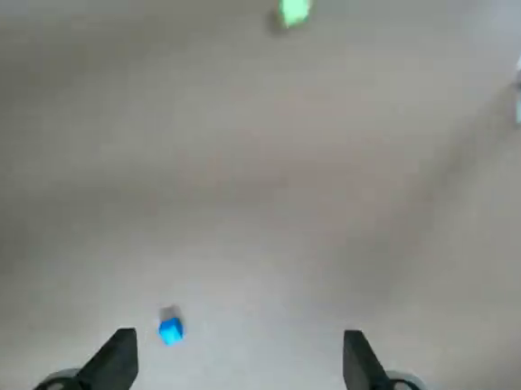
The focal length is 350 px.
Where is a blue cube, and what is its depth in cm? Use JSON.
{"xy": [170, 330], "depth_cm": 38.7}
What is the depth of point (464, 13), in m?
0.356
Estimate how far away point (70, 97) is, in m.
0.321
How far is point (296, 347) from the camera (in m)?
0.453
